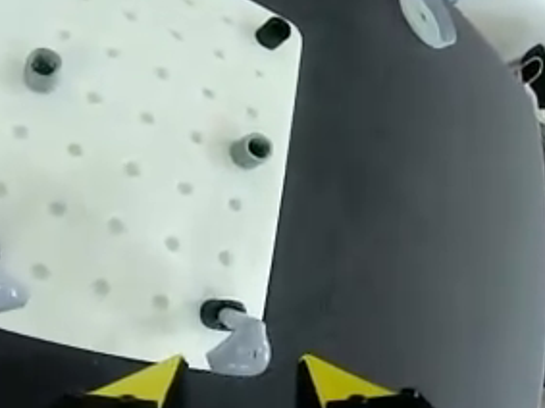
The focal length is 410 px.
In this picture, how far from the camera is the lavender earbud at <237, 341>?
A) 233 millimeters B) 106 millimeters C) 48 millimeters
Answer:
B
What's the z-distance of the surface at <232, 351> from the camera?
A) 105 millimeters B) 192 millimeters
Answer:
A
Which of these is closer to the viewer: the surface at <524, 291> or the surface at <124, 357>?
A) the surface at <524, 291> B) the surface at <124, 357>
Answer:
B
As seen in the photo, which lies farther from the camera: the surface at <295, 193> or the surface at <83, 314>?
A) the surface at <83, 314> B) the surface at <295, 193>
Answer:
B
Find the depth of the surface at <259, 101>.
A) 329 millimeters B) 85 millimeters C) 167 millimeters
Answer:
C
What is the depth value of the surface at <222, 87>?
A) 75 millimeters B) 330 millimeters C) 36 millimeters D) 158 millimeters
Answer:
D
